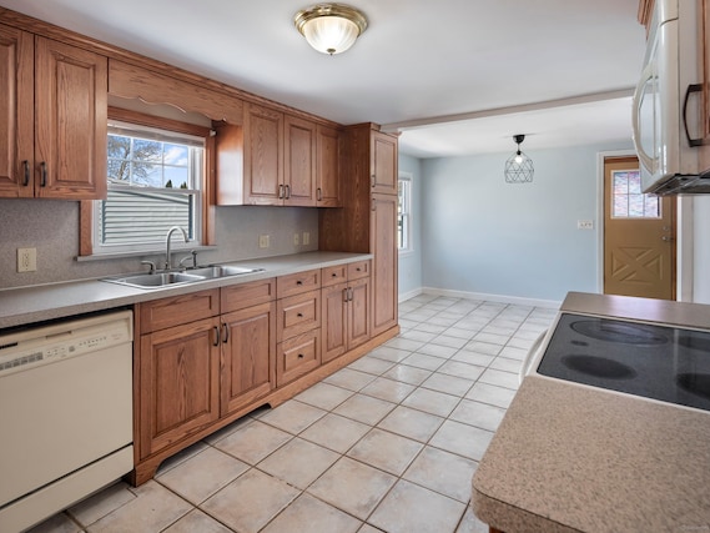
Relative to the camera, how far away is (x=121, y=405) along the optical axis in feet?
6.17

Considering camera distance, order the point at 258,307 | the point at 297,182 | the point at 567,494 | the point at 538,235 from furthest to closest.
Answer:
the point at 538,235 → the point at 297,182 → the point at 258,307 → the point at 567,494

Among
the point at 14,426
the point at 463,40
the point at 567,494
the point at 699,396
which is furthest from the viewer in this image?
the point at 463,40

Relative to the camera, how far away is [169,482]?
199 cm

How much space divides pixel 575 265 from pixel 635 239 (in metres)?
0.74

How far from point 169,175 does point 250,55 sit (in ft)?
3.40

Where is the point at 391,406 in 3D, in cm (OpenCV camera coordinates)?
(25, 95, 281)

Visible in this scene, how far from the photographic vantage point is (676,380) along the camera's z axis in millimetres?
1016

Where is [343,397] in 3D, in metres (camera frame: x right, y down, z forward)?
(-0.08, 0.94, 2.95)

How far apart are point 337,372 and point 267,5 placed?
103 inches

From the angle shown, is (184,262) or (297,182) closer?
(184,262)

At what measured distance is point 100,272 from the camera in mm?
2367

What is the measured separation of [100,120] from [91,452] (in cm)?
160

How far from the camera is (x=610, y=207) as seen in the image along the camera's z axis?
538cm

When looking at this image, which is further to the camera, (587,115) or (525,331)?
(525,331)

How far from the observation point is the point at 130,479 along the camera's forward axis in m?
1.97

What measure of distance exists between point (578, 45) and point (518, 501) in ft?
8.01

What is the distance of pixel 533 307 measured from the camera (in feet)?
19.1

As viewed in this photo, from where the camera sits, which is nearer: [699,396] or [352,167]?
[699,396]

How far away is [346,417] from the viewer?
2.65 m

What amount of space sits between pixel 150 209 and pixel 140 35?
3.56ft

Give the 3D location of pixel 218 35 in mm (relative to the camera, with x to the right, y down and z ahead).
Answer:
(-684, -1159, 2051)

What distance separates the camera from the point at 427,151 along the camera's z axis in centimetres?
591
